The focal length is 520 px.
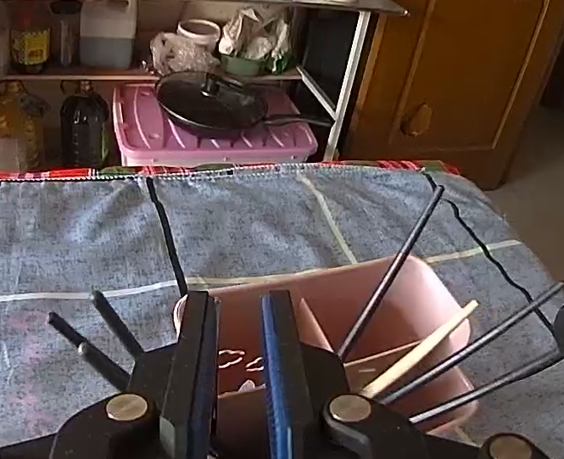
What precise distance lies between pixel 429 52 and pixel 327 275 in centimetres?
138.9

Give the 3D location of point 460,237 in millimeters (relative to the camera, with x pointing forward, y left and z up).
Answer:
(558, -198, -12)

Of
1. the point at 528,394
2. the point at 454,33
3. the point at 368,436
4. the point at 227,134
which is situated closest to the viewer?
the point at 368,436

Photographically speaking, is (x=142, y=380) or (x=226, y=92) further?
(x=226, y=92)

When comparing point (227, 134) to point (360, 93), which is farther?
point (360, 93)

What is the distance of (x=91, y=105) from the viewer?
58.03 inches

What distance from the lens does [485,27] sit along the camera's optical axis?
1.485 m

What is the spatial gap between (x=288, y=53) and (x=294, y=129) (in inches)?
11.06

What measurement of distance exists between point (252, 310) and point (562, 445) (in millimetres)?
302

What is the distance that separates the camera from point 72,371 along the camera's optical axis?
34.1 cm

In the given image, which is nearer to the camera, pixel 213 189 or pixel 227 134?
pixel 213 189

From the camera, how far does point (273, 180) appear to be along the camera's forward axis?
1.854ft

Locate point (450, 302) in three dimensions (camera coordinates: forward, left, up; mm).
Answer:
(280, -94, -42)

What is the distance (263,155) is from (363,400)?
127.6 centimetres

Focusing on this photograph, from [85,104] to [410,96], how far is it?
101.0 centimetres

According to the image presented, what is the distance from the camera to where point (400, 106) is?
159.1 centimetres

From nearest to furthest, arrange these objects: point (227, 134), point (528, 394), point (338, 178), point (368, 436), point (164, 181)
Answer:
point (368, 436) → point (528, 394) → point (164, 181) → point (338, 178) → point (227, 134)

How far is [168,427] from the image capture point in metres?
0.080

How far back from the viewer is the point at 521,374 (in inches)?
15.67

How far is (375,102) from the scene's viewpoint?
154.8 cm

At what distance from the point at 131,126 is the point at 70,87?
30.7 centimetres

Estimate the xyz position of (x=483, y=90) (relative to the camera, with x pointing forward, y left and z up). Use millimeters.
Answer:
(1668, -703, 464)

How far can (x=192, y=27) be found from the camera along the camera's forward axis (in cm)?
149.3
